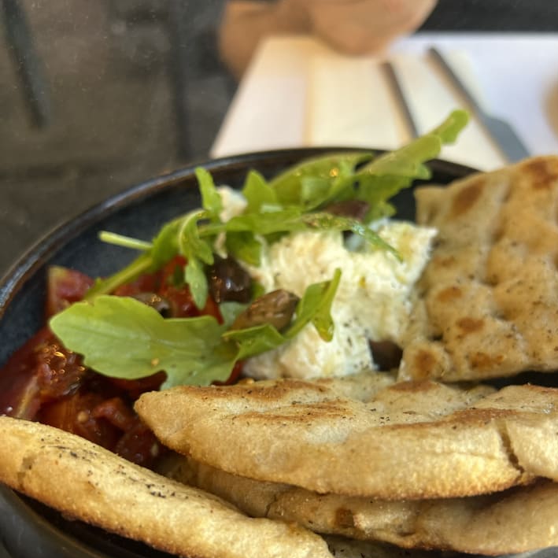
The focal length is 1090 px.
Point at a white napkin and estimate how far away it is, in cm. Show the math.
Location: (378, 112)
Edge pixels: (309, 89), (502, 154)
Span in pixels = √((502 - 309)² + (154 - 89)²) = 204 px
Real span ≈ 10.4 cm
Distance from the camera = focal length × real span / span in pixels = 1090 × 10.4 / 204 = 55.6 cm
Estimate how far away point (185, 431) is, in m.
0.28
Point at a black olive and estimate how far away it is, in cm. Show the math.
Location: (268, 311)
Edge pixels: (231, 325), (299, 299)
Span in pixels = √((299 - 231)² + (325 - 299)²) = 73 px
Real span ≈ 2.3 cm
Distance from the camera = focal length × real span / span in pixels = 1090 × 2.3 / 73 = 34.3 cm
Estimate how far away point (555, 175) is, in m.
0.36
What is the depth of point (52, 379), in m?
0.34
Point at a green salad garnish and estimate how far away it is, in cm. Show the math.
Location: (245, 241)
Edge pixels: (84, 362), (467, 116)
Span in pixels = √((467 - 84)² + (362 - 116)²) = 455 px
Real span ≈ 15.1 cm
Distance from the camera = focal length × real span / span in pixels = 1090 × 15.1 / 455 = 36.2 cm
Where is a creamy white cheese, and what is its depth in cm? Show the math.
Location: (352, 301)
Edge pixels: (250, 375), (430, 227)
Span in pixels = √((430 - 250)² + (375 - 227)²) = 233 px
Real span ≈ 7.8 cm
Distance from the camera = focal length × real span / span in pixels = 1090 × 7.8 / 233 = 36.5 cm
